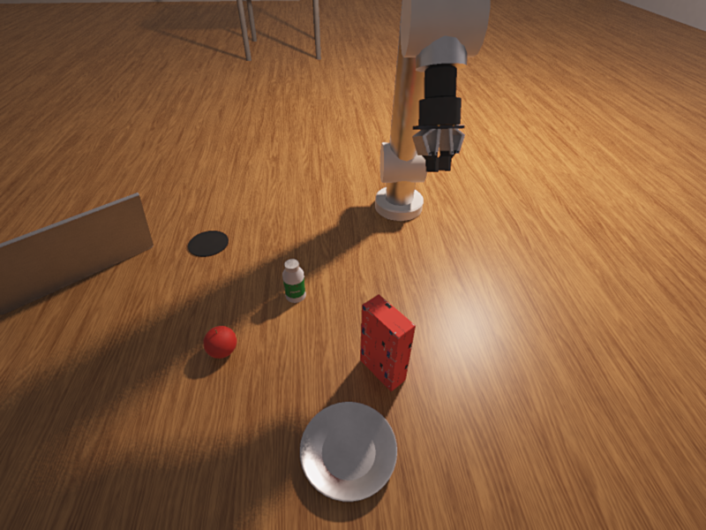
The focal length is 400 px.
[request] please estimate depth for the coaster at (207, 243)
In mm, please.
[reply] It's 1059 millimetres away.
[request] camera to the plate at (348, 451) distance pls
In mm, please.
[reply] Estimated at 670 millimetres.
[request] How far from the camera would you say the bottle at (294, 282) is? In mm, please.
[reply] 869 millimetres, roughly.
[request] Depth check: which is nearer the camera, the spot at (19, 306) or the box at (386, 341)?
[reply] Closer: the box at (386, 341)
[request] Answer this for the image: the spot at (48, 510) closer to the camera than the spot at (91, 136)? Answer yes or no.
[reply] Yes.
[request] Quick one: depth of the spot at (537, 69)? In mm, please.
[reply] I'd estimate 2111 millimetres.
